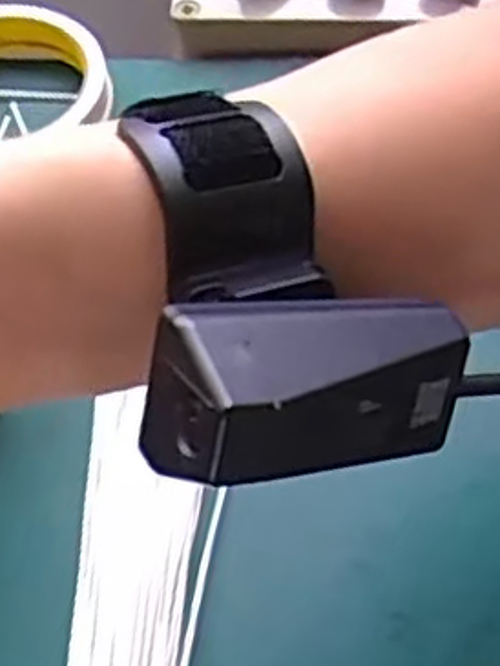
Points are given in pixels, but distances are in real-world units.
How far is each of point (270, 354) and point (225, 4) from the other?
0.355 m

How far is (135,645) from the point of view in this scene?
36.5 cm

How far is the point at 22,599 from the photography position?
15.56 inches

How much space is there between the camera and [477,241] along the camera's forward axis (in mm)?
276

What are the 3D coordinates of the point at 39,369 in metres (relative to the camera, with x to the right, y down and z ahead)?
(-0.045, 0.008, 0.241)

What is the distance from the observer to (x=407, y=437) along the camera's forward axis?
0.242 m

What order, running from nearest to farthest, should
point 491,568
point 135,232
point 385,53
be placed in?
point 135,232 < point 385,53 < point 491,568

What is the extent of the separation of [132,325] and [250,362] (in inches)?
1.59

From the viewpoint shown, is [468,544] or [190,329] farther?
[468,544]

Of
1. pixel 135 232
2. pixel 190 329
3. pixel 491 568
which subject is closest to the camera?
pixel 190 329

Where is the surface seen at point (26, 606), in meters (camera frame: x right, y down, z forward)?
(-0.077, 0.094, 0.395)

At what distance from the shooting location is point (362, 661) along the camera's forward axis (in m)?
0.384

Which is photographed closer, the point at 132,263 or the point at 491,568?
the point at 132,263

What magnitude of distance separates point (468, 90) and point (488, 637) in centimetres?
20.1

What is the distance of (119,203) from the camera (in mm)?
233

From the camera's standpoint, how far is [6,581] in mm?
395

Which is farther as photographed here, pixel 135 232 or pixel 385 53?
pixel 385 53

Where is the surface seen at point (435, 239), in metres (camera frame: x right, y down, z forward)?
(0.044, -0.022, 0.273)

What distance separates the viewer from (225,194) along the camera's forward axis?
0.776ft

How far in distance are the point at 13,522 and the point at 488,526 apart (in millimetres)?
164

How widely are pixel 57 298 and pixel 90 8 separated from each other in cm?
117.9

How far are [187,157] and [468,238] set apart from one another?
0.078 meters

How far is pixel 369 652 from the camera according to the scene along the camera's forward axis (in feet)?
1.263
